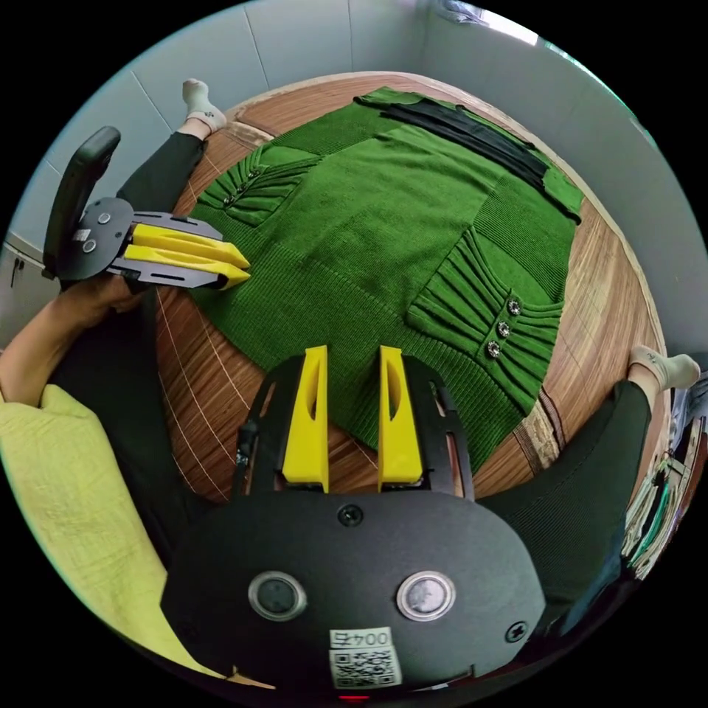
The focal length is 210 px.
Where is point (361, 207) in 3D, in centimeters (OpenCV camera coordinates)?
(0.6, -16.9, 19.4)

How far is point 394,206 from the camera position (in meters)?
0.197

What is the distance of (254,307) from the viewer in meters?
0.190

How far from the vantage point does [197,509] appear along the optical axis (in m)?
0.162

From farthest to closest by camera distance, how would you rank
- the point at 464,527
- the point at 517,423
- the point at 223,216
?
1. the point at 223,216
2. the point at 517,423
3. the point at 464,527

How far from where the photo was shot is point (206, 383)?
0.198m

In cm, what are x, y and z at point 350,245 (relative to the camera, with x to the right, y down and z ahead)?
(-0.5, -11.3, 18.7)

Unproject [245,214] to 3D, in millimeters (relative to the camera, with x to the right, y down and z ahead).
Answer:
(-135, -176, 195)

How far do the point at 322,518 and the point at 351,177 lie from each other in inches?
12.40

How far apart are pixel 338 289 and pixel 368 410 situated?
0.115 m

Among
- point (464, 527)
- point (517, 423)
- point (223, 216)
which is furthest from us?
point (223, 216)

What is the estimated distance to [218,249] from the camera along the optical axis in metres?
0.157

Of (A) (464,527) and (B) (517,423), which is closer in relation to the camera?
(A) (464,527)

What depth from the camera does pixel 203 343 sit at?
0.201 m

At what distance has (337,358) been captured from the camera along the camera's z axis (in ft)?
0.604

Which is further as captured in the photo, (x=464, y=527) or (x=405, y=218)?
(x=405, y=218)

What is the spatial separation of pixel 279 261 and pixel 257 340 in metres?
0.084

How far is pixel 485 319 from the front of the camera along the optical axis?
0.181m

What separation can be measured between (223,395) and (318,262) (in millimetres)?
172

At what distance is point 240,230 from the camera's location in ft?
0.642

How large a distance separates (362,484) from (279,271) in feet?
0.751

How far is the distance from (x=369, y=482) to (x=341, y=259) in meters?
0.221

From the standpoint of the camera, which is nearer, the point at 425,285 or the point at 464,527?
the point at 464,527
